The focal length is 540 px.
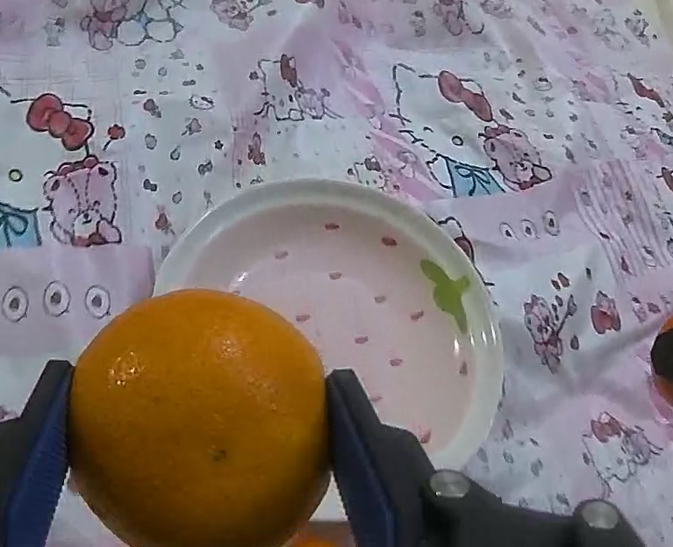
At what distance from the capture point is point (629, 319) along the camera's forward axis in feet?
1.23

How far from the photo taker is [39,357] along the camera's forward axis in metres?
0.23

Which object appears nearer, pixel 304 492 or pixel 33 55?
pixel 304 492

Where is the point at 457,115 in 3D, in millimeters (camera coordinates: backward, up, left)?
(-426, 126, -104)

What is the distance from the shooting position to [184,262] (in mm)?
284

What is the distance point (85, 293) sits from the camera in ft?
0.85

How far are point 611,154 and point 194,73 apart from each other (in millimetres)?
359

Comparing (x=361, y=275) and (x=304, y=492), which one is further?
(x=361, y=275)

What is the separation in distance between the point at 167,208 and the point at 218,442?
23.7cm

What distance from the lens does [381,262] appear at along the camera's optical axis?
13.40 inches

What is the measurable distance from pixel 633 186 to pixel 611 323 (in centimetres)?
13.5

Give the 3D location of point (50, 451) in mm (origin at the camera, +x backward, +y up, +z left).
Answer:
(-84, -34, 50)

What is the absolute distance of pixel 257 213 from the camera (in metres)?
0.32

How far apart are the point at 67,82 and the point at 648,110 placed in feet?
1.98

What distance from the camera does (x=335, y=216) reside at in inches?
13.30

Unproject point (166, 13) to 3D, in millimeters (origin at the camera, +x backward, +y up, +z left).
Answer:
(-381, 209, 128)

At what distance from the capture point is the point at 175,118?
0.33 meters

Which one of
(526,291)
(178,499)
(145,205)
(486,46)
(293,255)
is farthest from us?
(486,46)

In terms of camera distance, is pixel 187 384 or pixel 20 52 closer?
pixel 187 384

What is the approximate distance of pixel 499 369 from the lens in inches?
11.91

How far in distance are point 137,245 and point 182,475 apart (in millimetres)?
220

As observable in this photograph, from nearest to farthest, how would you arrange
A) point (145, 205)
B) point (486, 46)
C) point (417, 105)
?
point (145, 205) < point (417, 105) < point (486, 46)

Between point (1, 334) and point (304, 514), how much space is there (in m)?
0.20
